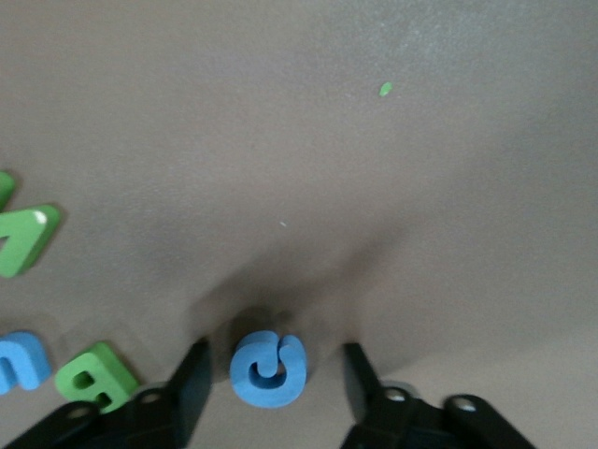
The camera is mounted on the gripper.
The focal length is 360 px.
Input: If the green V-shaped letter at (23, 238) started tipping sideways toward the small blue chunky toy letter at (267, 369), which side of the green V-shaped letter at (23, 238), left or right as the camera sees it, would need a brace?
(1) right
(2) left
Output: (1)
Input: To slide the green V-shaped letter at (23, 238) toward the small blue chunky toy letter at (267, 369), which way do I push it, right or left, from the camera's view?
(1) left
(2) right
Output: (2)
